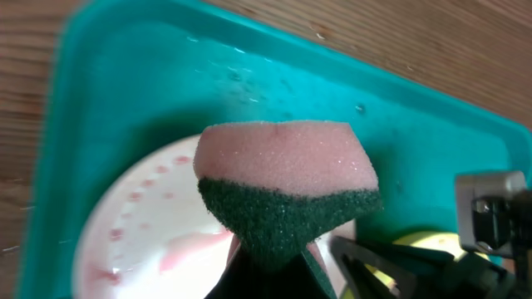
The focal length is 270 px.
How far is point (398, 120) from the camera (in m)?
0.224
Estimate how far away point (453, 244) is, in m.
0.253
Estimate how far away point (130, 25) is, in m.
0.154
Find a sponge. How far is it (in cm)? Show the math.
Location: (285, 173)
Edge pixels: (214, 215), (352, 133)
Size in the image = sqrt((352 - 214)^2 + (215 - 133)^2) = 161 px
Actual size ≈ 4.9 cm
Depth = focal length * actual size / size in the image = 270 * 4.9 / 161 = 8.2 cm
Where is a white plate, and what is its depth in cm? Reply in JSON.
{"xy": [154, 244], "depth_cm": 18.0}
